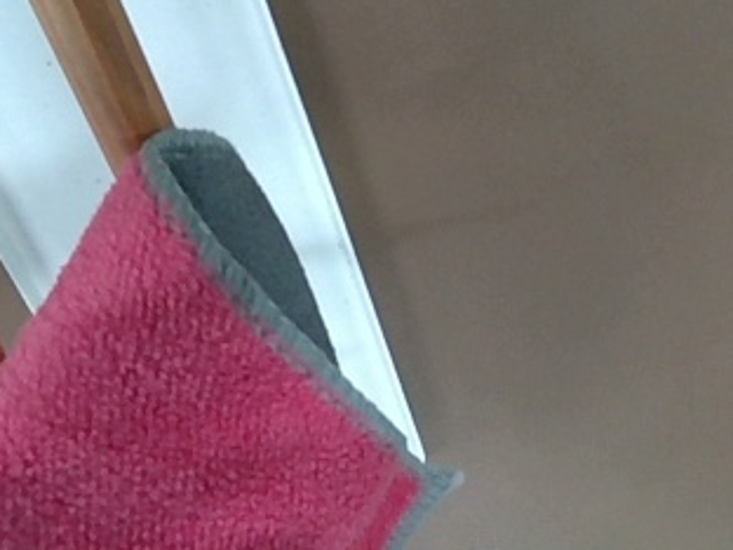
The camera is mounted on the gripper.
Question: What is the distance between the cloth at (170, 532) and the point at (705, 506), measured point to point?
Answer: about 30.7 centimetres

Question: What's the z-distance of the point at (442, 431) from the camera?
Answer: about 35.3 centimetres

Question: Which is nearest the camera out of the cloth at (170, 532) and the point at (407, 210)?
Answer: the cloth at (170, 532)

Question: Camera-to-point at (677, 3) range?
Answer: about 27.9 centimetres

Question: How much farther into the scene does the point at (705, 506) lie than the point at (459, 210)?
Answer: about 9.9 centimetres

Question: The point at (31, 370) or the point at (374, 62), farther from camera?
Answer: the point at (374, 62)

